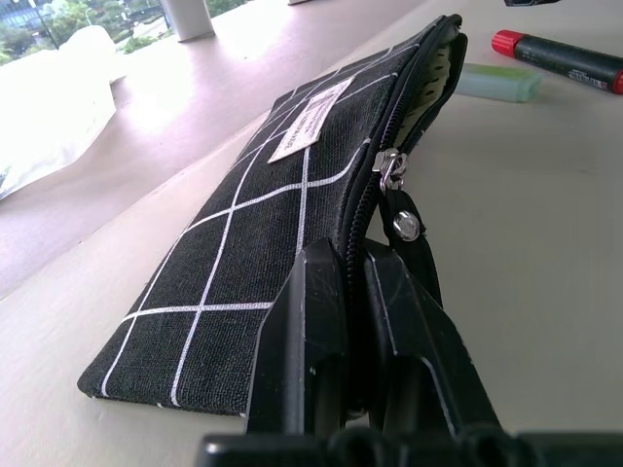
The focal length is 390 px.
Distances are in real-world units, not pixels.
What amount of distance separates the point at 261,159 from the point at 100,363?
99mm

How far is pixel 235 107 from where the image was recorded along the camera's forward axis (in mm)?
309

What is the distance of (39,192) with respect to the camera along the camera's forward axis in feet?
0.826

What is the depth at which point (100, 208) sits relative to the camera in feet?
0.738

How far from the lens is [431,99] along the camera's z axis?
0.437 ft

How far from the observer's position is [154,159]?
264 millimetres

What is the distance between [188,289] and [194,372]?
35 millimetres

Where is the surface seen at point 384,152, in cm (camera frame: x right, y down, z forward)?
(2.0, -2.3, 10.8)

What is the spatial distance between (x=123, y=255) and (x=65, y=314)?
37mm

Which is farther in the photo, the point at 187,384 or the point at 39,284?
the point at 39,284

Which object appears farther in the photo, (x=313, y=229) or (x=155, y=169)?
(x=155, y=169)

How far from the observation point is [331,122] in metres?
0.144

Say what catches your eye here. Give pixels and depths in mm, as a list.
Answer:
- small white label [309,121]: 160 mm

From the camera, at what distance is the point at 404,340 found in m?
0.062

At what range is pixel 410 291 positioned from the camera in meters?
0.069

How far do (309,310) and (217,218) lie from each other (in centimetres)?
9.8

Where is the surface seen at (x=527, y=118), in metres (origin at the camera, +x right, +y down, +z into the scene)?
(0.129, -0.071, 0.229)

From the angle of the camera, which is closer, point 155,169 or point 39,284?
point 39,284
